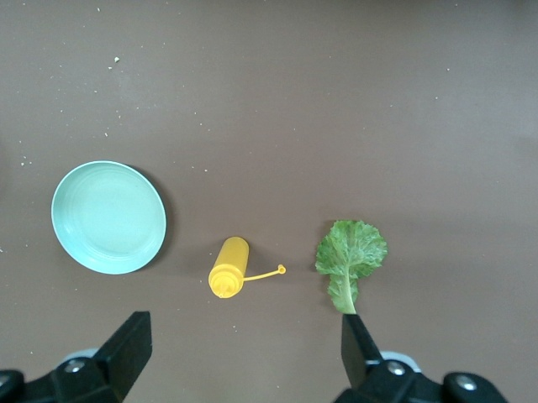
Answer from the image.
> With x right, y down, z forward as the camera axes, give the position of the lettuce leaf relative to the gripper's fingertips in inches.
(5.9, 0.9, 15.5)
> The camera defines the axes x right, y down, z forward. What's the position of the yellow squeeze bottle relative to it in inches?
(-2.2, 3.8, 16.7)
